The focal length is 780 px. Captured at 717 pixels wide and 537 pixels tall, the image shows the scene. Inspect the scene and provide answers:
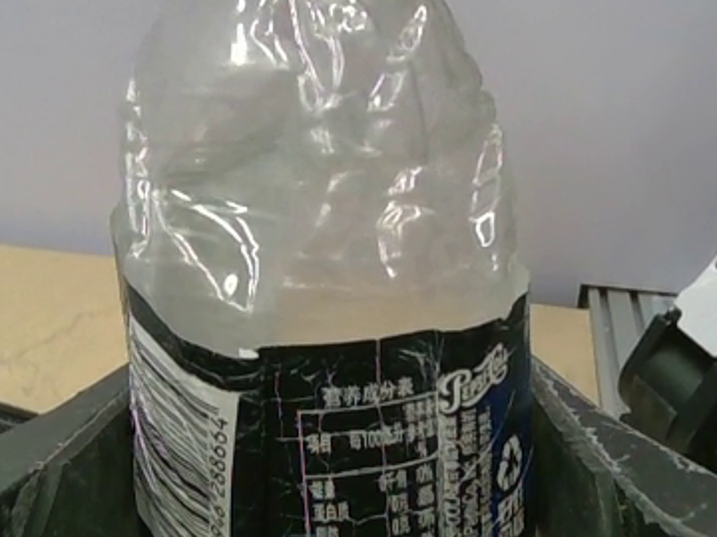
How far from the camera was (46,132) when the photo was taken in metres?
0.805

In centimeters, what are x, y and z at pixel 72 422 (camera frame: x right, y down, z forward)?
(-3.8, 2.1, 10.6)

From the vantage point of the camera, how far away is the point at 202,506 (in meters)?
0.093

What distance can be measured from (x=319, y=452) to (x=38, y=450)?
3.6 centimetres

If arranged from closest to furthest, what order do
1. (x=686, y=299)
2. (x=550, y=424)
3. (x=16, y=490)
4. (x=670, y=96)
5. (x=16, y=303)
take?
(x=16, y=490), (x=550, y=424), (x=686, y=299), (x=670, y=96), (x=16, y=303)

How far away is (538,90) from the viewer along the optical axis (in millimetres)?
679

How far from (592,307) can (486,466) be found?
682 mm

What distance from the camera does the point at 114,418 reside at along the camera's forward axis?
0.365 feet

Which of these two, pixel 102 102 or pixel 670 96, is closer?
pixel 670 96

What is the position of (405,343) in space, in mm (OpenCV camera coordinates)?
(5, 8, 88)

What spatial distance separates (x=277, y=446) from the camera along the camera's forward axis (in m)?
0.087

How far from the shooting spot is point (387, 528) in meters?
0.091

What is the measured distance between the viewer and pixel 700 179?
691 mm

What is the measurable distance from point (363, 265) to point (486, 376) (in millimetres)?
21

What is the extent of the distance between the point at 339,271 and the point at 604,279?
2.349ft

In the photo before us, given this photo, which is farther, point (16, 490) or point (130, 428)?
point (130, 428)

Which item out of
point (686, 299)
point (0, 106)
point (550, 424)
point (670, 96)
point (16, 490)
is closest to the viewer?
point (16, 490)

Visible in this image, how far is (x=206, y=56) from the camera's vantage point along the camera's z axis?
89 millimetres

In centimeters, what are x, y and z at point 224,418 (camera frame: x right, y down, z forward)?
(-1.5, 1.7, 8.8)

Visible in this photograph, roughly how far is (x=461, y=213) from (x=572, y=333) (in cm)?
65.1

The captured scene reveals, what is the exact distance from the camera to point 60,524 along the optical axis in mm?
93

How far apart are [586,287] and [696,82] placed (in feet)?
0.733

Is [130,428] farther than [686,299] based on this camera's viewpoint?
No
